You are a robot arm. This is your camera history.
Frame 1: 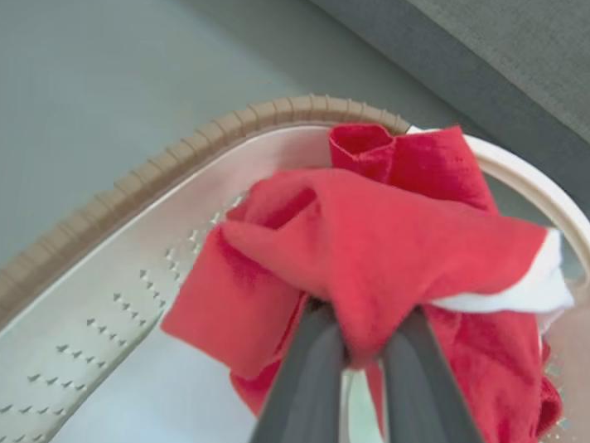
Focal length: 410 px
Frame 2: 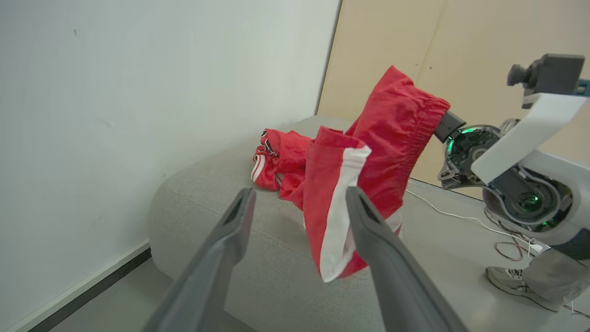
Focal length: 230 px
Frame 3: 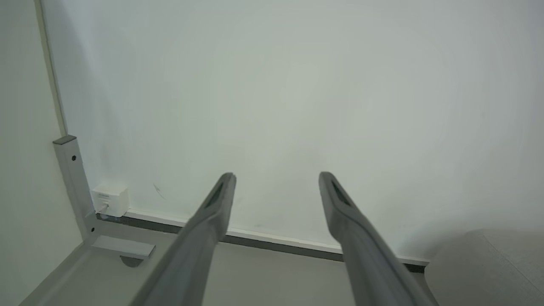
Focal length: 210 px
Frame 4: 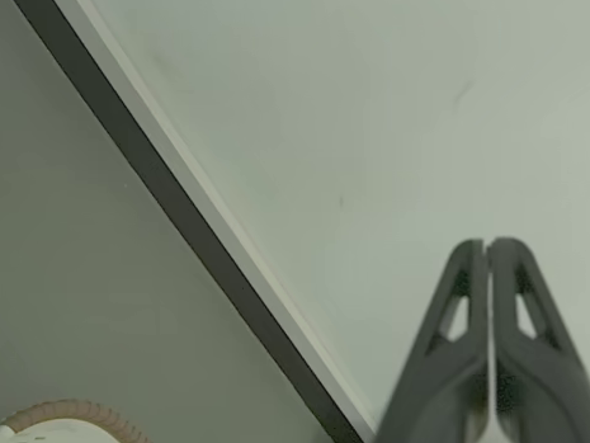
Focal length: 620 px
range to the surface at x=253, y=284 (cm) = 77
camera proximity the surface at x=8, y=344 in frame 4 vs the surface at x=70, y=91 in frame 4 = surface at x=8, y=344 in frame 4
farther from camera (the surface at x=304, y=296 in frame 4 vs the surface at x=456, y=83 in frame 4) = surface at x=304, y=296 in frame 4
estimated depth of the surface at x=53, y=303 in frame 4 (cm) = 63
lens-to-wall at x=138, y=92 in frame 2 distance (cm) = 50
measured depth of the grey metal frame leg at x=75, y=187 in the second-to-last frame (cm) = 47
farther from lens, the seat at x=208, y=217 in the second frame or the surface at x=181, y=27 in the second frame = surface at x=181, y=27 in the second frame
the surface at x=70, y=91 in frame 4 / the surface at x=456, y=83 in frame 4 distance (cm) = 40
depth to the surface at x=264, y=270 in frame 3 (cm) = 68
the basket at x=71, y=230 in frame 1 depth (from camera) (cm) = 13
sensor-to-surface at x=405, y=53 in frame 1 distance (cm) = 29
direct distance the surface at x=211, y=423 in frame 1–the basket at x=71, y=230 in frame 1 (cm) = 13
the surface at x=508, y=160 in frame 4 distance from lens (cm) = 58
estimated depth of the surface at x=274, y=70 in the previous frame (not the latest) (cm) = 50
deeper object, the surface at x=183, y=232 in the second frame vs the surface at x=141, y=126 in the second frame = surface at x=141, y=126 in the second frame
